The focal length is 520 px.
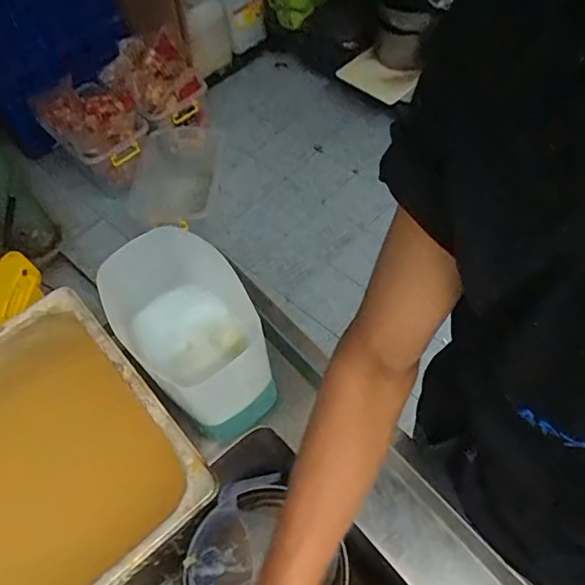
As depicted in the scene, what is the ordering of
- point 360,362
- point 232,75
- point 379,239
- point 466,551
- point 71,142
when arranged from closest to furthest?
point 360,362 < point 466,551 < point 71,142 < point 379,239 < point 232,75

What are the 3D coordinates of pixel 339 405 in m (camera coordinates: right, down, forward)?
(0.040, 0.095, 0.437)

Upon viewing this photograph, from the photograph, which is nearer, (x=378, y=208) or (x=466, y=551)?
(x=466, y=551)

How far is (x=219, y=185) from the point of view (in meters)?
1.725

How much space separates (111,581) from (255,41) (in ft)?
7.150

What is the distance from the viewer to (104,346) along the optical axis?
23.18 inches

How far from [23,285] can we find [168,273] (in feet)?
3.401

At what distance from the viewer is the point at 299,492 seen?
44.0 centimetres

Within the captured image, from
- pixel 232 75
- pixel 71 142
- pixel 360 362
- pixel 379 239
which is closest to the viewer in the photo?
pixel 360 362

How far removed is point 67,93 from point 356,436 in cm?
173.1

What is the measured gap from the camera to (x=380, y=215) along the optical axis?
1905 millimetres

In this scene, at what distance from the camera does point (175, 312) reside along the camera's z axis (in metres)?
0.680

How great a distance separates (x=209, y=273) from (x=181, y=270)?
0.045 metres

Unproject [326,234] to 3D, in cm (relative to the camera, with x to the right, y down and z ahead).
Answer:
(11.8, -20.2, 182.7)

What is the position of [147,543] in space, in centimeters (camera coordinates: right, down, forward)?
(-13.6, 23.4, 48.8)

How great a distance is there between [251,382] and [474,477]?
246 millimetres

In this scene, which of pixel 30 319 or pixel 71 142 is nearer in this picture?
pixel 30 319

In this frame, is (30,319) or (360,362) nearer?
(360,362)

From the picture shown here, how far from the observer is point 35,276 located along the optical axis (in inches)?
60.36

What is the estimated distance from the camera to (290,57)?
91.49 inches

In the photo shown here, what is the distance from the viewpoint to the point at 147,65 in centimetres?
182.2

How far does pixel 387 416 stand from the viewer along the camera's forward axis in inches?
17.38

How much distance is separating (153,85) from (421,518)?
5.477 feet
